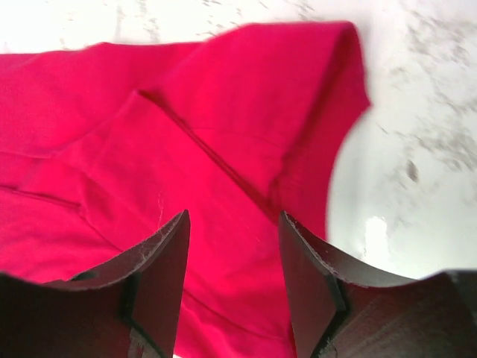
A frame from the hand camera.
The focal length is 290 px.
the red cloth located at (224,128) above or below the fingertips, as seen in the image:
Above.
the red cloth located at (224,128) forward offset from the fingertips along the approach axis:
0.09 meters.
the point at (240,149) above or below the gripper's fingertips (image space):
Above.
